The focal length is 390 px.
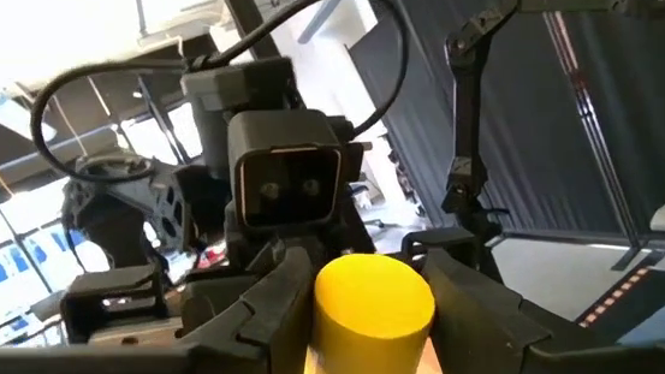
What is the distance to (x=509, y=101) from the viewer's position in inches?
83.54

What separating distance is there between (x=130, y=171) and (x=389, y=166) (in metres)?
3.300

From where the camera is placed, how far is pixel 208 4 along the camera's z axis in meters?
3.944

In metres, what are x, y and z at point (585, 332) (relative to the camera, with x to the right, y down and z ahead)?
(0.041, 0.023, 0.061)

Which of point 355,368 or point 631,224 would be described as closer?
point 355,368

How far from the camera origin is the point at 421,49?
2541mm

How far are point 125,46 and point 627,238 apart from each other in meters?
4.325

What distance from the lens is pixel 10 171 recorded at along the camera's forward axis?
3572 mm

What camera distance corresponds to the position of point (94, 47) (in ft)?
11.979

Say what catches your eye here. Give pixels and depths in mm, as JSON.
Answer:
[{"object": "cylinder", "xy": [373, 332], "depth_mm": 83}]

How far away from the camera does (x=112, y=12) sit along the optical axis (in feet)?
11.086

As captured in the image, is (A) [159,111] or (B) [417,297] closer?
(B) [417,297]

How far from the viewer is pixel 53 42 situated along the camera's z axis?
3338mm

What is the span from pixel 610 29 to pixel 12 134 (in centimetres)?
459.1

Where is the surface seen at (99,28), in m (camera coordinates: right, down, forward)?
(-2.078, -1.411, 3.475)

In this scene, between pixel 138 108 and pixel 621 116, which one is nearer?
pixel 621 116

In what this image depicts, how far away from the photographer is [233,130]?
18.8 cm

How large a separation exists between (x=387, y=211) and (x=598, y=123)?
2.268 meters
